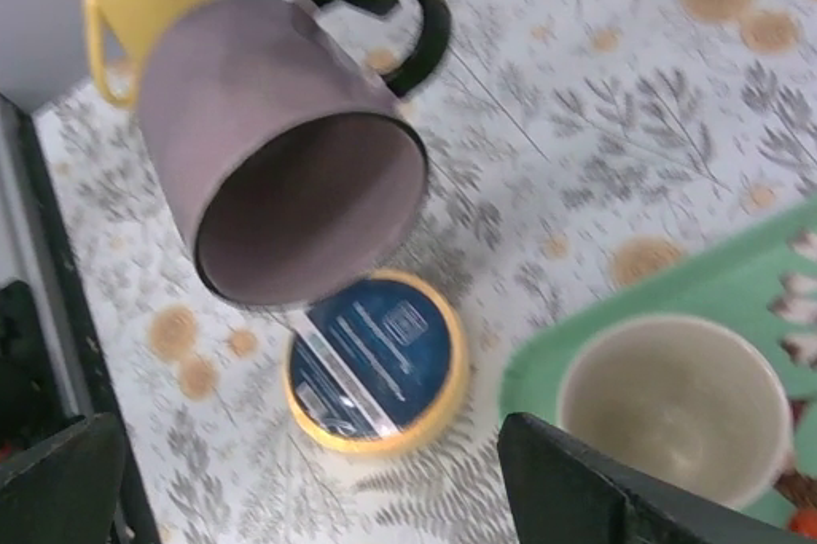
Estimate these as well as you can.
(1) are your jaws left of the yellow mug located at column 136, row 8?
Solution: no
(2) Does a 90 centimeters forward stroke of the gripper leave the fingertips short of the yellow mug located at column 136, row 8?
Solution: no
